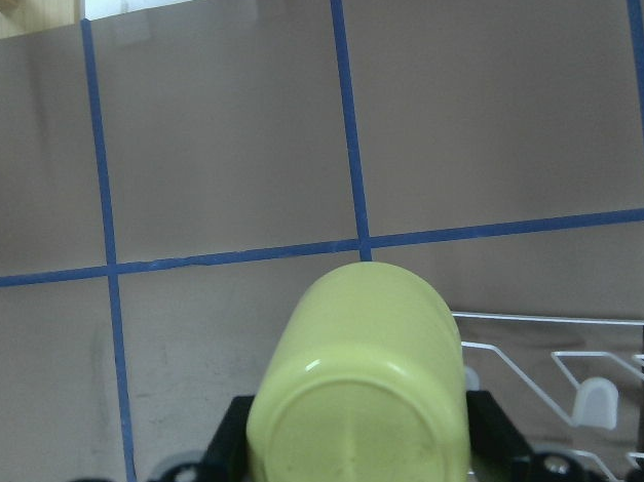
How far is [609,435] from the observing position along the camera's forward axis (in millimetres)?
382

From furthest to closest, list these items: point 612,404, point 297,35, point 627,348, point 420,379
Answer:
1. point 297,35
2. point 627,348
3. point 612,404
4. point 420,379

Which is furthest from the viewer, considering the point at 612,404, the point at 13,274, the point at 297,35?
the point at 13,274

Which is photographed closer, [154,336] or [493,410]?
[493,410]

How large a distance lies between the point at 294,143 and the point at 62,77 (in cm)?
23.8

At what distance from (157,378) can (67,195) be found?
195 millimetres

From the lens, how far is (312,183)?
422mm

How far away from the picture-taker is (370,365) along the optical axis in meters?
0.118

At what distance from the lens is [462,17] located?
1.323ft

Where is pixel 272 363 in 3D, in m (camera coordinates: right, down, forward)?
(-0.014, 0.035, 0.135)

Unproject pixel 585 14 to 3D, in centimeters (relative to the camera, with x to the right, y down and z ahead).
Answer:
(21.6, -18.5, 38.8)

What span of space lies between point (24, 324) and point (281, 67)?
0.349 meters

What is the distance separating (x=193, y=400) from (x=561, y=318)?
0.327m

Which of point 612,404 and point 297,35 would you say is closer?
point 612,404

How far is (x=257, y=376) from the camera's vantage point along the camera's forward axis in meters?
0.428

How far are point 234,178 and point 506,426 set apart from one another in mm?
347

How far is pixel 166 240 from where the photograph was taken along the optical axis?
0.442 m

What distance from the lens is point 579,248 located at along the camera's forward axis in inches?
15.25

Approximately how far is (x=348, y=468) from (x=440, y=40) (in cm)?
37.8

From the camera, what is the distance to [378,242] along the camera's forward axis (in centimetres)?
41.2

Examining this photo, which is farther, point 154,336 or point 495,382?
point 154,336

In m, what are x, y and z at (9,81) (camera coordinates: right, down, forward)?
(-0.306, -0.157, 0.468)

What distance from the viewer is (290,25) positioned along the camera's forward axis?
0.425 meters
